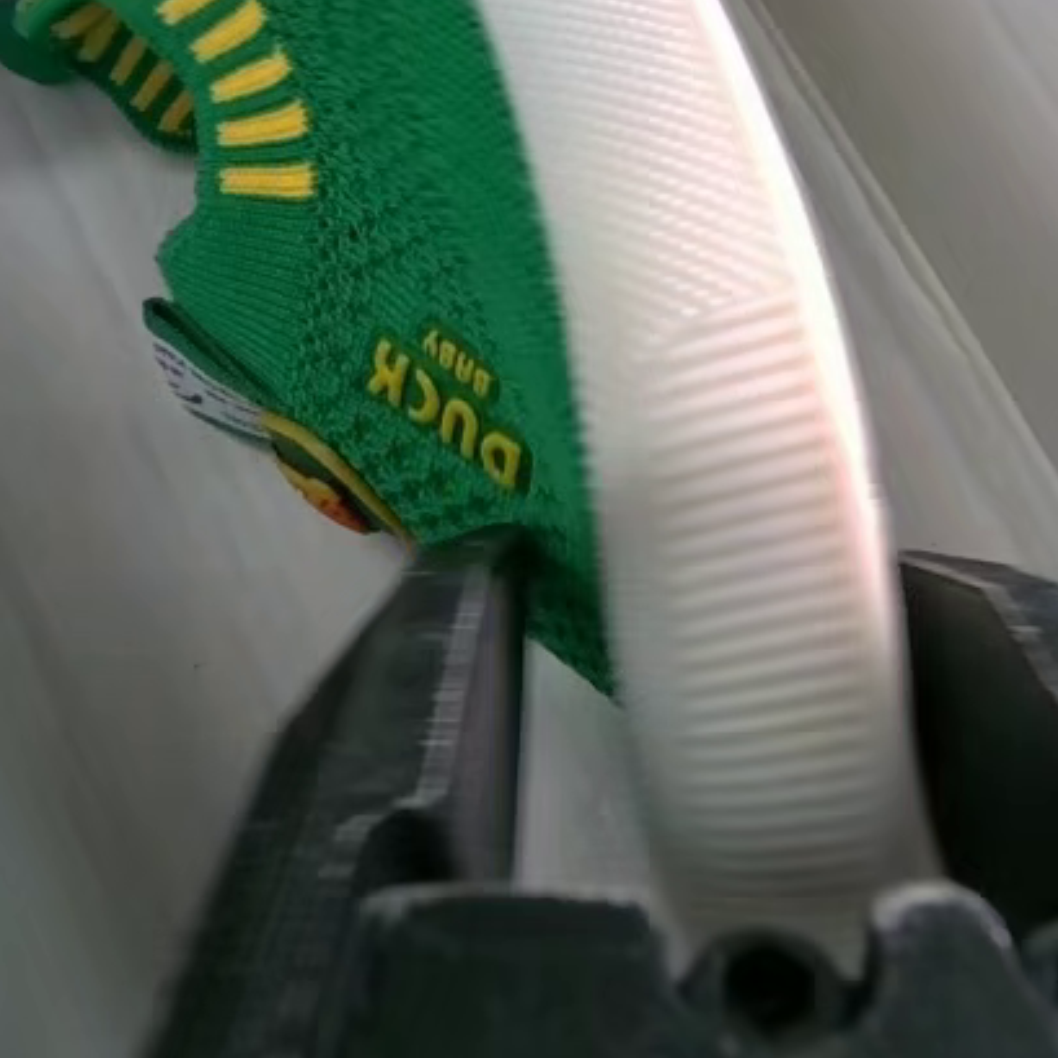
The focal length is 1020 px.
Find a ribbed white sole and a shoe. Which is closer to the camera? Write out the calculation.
Ribbed white sole: pixel (748, 570), depth ~ 7.2 cm
Shoe: pixel (497, 259), depth ~ 9.2 cm
Comparison: 7.2 < 9.2
Closer to the camera: ribbed white sole
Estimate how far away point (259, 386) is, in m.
0.122
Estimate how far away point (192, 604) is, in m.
0.162
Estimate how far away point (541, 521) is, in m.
0.101
